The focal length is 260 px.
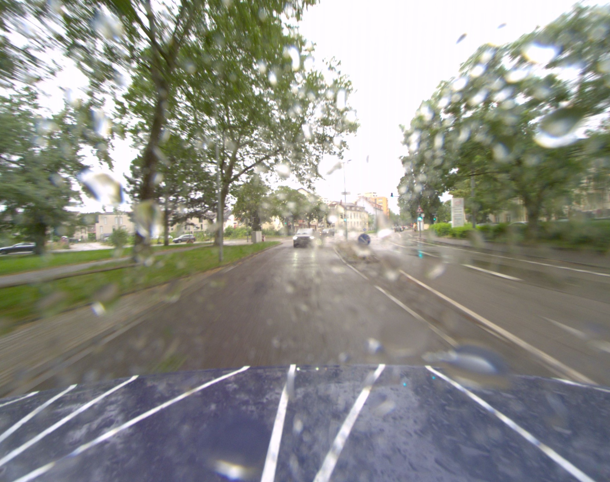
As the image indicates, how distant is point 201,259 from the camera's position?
12.9 metres

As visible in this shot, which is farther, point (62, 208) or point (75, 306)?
point (62, 208)

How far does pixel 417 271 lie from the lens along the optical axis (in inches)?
404

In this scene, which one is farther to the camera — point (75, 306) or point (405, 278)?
point (405, 278)

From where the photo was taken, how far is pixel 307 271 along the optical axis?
10.5m

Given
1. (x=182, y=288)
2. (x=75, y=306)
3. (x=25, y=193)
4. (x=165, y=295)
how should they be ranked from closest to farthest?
(x=75, y=306)
(x=165, y=295)
(x=182, y=288)
(x=25, y=193)

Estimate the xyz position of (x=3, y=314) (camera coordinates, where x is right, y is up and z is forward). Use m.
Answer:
(-5.87, -1.43, 4.90)

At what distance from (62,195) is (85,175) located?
349 inches

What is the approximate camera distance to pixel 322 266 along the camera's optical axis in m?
12.0

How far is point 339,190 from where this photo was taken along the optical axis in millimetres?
28392

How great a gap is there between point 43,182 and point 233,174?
654 inches

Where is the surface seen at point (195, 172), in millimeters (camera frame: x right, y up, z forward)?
(-8949, 5549, 20793)

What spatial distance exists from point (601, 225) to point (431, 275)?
35.0 feet

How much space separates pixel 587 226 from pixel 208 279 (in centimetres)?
1781

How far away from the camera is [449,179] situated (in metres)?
19.5

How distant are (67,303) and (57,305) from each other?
328mm

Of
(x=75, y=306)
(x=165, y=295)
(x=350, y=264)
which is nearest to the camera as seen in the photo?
(x=75, y=306)

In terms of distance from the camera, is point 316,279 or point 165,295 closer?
point 165,295

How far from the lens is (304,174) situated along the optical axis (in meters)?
21.2

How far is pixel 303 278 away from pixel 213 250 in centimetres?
1141

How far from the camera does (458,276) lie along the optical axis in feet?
30.1

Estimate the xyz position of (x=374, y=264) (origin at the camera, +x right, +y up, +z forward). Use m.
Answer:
(2.97, -1.03, 11.65)

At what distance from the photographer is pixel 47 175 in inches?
933
